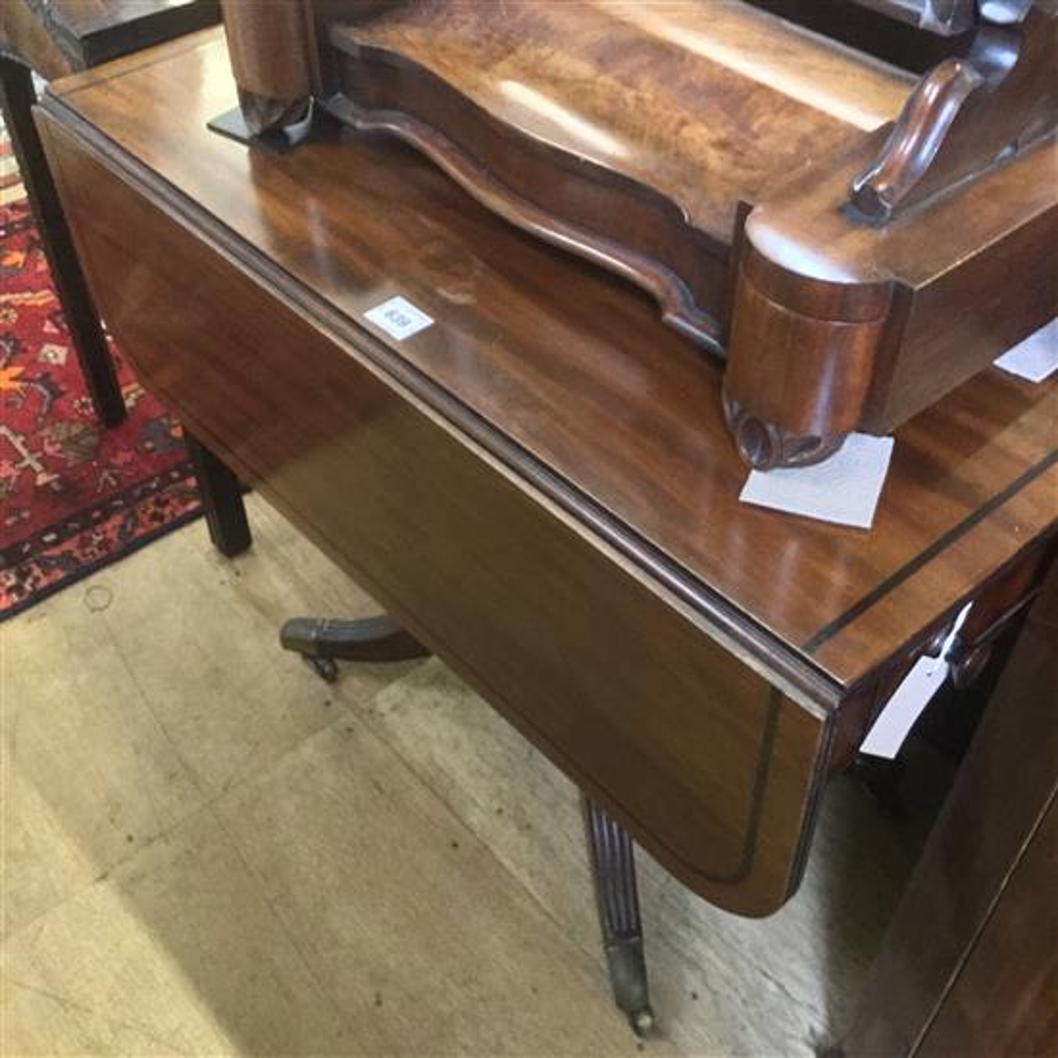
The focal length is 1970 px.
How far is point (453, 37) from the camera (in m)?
1.529
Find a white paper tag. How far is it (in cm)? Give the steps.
Position in the image: (910, 699)
Endpoints: (872, 755), (972, 604)
Apparent span = √((972 - 872)² + (755 - 604)²) = 181 px
Real span ≈ 12.0 cm
Distance = focal length · real span / apparent span = 1970 · 12.0 / 181 = 130.6 cm
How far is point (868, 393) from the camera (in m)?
1.249
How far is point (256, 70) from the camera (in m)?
1.562
